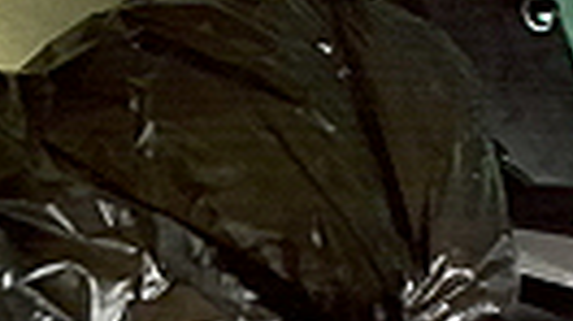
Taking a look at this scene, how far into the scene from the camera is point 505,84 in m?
0.546

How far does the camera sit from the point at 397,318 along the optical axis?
0.425 ft

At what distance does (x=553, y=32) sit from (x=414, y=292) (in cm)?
59.8

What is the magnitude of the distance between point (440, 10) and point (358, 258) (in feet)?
1.660

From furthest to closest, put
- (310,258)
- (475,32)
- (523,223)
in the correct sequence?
(475,32) → (523,223) → (310,258)

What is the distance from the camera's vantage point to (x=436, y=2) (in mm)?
533

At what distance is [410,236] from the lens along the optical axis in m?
0.133

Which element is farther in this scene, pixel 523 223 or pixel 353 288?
pixel 523 223

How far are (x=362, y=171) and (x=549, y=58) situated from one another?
569 millimetres

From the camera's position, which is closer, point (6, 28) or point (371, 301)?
point (371, 301)

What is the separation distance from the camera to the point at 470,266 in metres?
0.136

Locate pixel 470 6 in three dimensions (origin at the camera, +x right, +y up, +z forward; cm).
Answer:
(25.3, 21.2, 54.3)

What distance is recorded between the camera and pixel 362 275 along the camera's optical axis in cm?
12.5

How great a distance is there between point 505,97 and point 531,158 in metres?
0.090

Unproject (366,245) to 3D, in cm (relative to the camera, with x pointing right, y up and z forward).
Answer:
(2.5, -2.7, 12.7)

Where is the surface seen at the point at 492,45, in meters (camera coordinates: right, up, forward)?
(0.282, 0.158, 0.546)

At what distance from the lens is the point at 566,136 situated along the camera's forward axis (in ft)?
1.848

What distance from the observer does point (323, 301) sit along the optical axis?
123 mm

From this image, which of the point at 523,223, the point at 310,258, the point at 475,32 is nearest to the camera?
the point at 310,258

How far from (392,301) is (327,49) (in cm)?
9.7

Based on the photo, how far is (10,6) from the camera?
23.82 inches

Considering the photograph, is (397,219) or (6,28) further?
(6,28)

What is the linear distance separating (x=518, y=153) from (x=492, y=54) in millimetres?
140
